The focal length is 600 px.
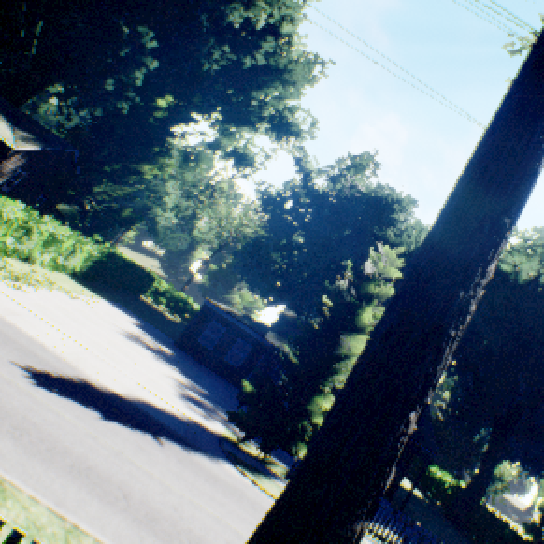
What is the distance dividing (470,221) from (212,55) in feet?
145

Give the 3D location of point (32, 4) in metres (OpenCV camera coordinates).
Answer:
(-13.15, -15.19, 35.06)

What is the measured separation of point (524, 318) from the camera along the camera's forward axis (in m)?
39.3

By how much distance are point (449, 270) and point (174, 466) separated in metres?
13.1

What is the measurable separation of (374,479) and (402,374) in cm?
62

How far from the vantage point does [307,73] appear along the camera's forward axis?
53.0m

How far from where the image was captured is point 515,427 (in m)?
43.3

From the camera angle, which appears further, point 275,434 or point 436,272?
point 275,434

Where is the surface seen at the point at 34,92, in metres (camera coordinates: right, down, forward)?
(-17.14, -13.57, 46.97)

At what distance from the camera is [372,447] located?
3.67m

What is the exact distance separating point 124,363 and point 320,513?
2124 cm

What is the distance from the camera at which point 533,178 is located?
400 centimetres

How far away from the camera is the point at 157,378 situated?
83.6ft

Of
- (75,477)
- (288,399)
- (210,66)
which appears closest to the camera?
(75,477)

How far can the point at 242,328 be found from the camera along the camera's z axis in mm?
39738

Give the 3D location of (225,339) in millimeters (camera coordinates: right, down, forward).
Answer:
(-2612, 4042, 39720)

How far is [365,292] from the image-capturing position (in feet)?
74.2

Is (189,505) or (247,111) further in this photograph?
(247,111)

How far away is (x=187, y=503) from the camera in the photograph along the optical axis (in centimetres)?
1375

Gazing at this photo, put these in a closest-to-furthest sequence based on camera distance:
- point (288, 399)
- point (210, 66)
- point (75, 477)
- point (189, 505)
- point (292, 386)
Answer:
point (75, 477), point (189, 505), point (292, 386), point (288, 399), point (210, 66)

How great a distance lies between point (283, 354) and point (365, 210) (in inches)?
1459

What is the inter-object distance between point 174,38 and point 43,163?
1215cm

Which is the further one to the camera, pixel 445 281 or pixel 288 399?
pixel 288 399
